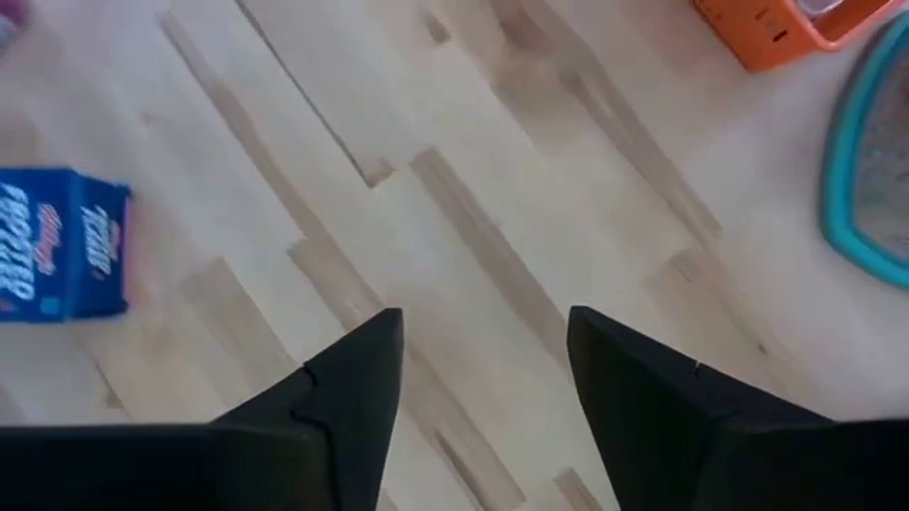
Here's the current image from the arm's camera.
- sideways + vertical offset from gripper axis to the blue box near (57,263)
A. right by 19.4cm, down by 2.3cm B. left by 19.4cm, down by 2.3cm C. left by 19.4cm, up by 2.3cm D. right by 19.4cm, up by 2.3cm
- B.
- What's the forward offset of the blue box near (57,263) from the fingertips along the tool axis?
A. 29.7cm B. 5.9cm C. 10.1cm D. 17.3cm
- C.
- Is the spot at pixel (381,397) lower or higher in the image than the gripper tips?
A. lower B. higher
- A.
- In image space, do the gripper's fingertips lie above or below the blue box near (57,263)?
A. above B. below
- B.
